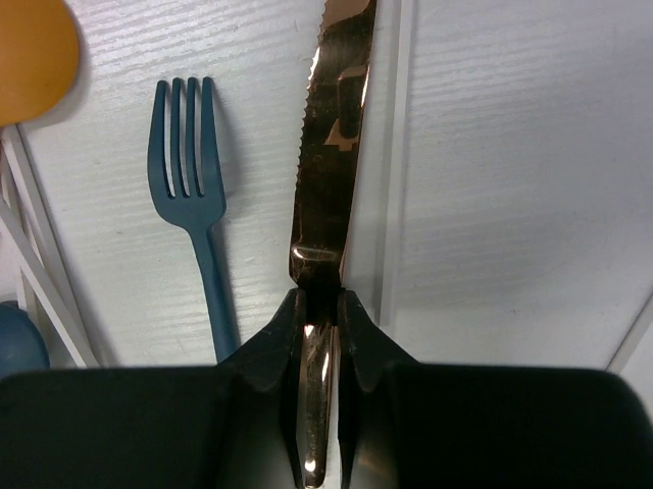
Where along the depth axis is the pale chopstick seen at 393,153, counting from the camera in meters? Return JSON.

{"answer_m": 0.132}

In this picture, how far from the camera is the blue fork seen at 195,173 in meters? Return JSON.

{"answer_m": 0.124}

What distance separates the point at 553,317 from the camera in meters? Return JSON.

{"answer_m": 0.150}

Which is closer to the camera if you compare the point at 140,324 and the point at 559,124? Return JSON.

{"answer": "point at 559,124"}

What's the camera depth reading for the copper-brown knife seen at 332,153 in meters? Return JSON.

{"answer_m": 0.128}

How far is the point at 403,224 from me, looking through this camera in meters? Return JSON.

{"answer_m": 0.140}

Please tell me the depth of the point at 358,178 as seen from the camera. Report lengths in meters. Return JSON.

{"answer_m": 0.135}

